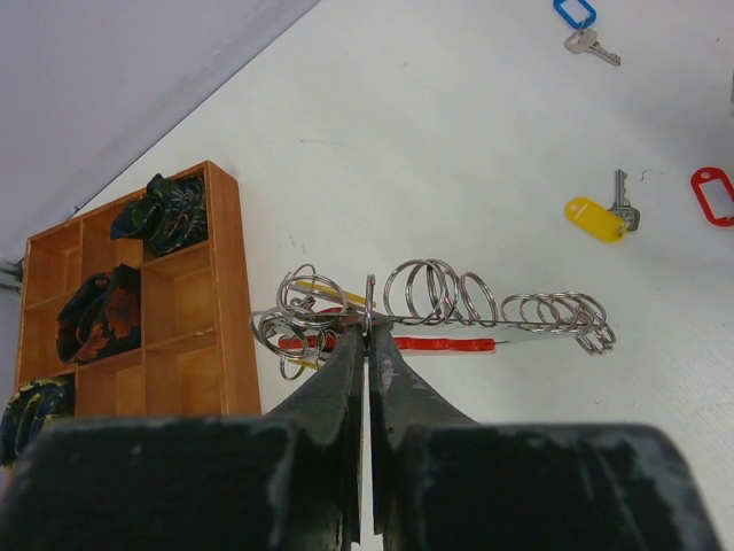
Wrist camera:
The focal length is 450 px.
300 mm — is the point at (185, 373) closer than that to the camera? Reply YES or NO. Answer: NO
The point at (689, 309) vs the point at (250, 268), which is nearer the lens? Answer: The point at (689, 309)
For my depth test, please say which of the point at (637, 121) and the point at (530, 522) is the farther object. Answer: The point at (637, 121)
If I'm looking through this camera, how far away is the point at (547, 80)? Answer: ~393 mm
Any idea how far the point at (185, 373) is from the point at (530, 522)? Answer: ~462 mm
Give me the depth of the point at (157, 201). Answer: ~424 mm
